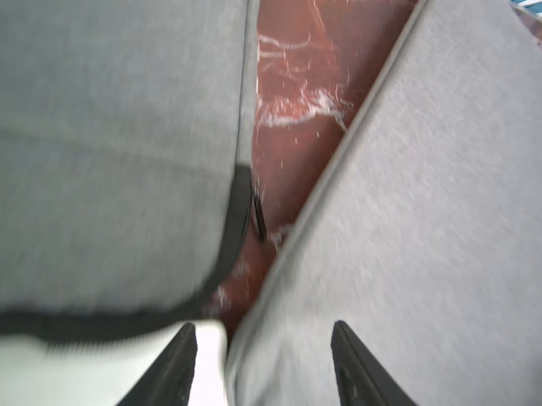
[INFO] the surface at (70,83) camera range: 10 centimeters
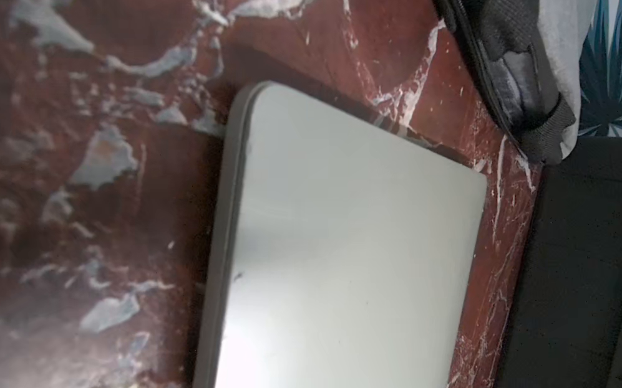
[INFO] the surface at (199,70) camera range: 10 centimeters
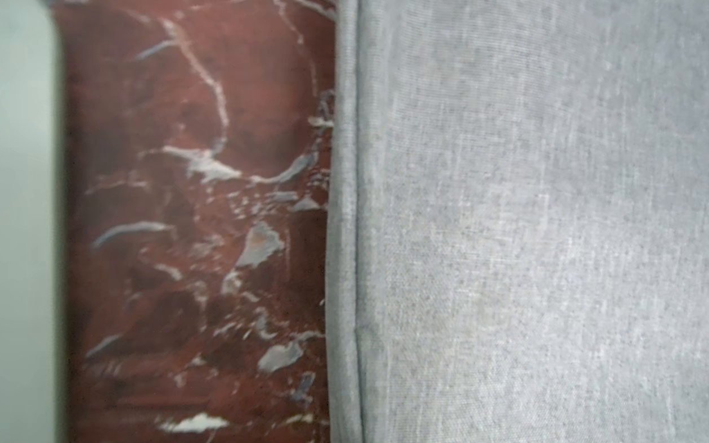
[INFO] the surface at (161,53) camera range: 11 centimeters
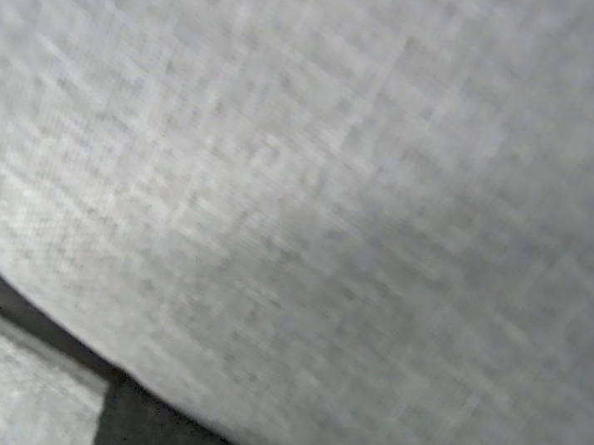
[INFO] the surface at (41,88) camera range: 6 centimeters
